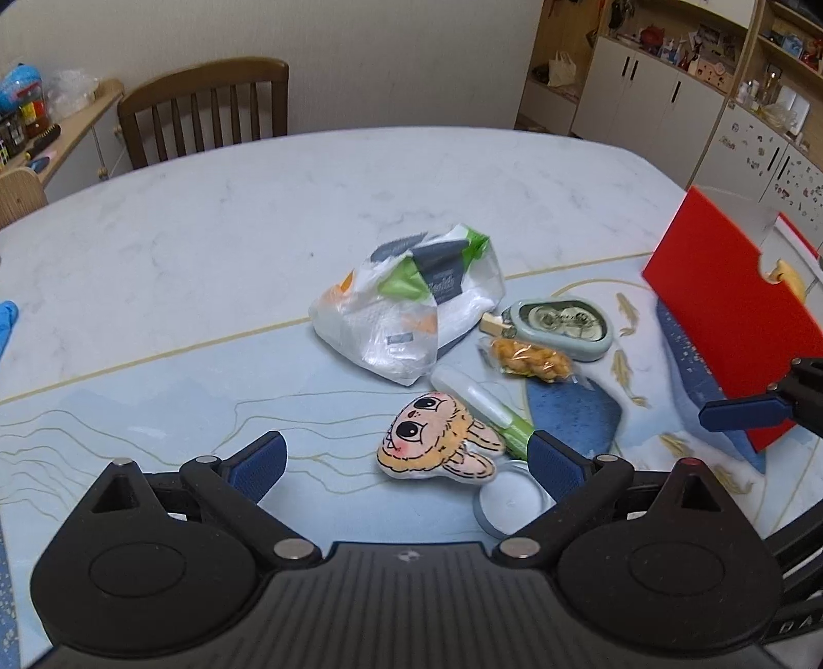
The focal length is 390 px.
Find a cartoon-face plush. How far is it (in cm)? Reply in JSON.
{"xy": [437, 445], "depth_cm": 16.9}
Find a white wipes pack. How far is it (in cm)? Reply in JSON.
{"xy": [412, 304], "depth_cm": 21.0}
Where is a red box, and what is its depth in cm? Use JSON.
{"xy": [731, 309], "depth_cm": 22.7}
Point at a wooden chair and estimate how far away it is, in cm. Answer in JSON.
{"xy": [206, 81], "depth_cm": 68.9}
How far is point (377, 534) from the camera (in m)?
0.167
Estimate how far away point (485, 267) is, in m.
0.242
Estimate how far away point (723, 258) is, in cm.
22.5
